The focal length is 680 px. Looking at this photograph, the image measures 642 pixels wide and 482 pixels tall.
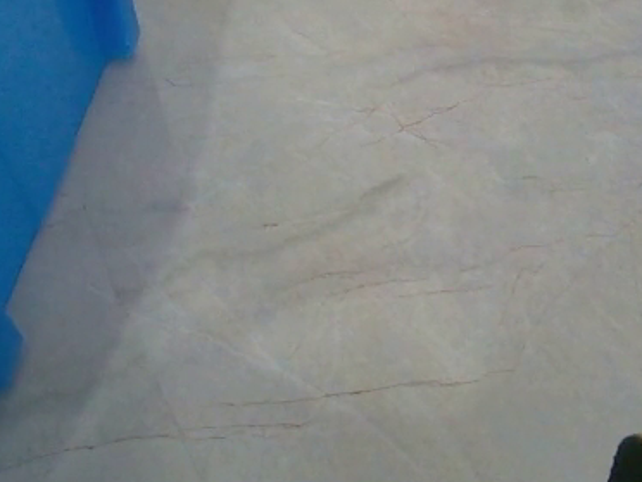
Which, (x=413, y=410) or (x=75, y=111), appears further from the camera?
(x=75, y=111)

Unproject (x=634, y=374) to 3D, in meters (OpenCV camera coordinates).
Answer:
(0.078, 0.033, 0.176)

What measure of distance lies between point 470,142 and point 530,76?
1.64 inches

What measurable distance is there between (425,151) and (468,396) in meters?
0.085

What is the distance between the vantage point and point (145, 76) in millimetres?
249

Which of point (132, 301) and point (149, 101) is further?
point (149, 101)

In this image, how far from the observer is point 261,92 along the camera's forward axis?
243 millimetres

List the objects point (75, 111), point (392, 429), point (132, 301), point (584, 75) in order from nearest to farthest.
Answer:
point (392, 429) → point (132, 301) → point (75, 111) → point (584, 75)

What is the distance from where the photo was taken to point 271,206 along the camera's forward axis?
21.0 centimetres

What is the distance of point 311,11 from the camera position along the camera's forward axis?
0.895 ft

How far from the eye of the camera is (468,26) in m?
0.264

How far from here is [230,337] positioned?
7.17 inches

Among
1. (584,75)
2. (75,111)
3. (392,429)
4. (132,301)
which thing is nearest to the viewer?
(392,429)

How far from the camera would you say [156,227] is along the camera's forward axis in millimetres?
206

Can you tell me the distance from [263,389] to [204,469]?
0.024 meters

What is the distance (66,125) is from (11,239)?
50 millimetres

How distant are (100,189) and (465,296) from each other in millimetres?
118

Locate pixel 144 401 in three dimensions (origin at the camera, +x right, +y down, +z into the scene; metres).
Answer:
(-0.045, 0.041, 0.171)

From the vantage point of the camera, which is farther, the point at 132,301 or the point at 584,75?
the point at 584,75

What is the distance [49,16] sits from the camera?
19.6 centimetres

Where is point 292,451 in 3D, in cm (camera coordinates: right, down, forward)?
(-0.7, 5.0, 16.4)

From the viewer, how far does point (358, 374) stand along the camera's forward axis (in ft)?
0.577

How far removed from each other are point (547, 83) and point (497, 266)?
0.084 metres
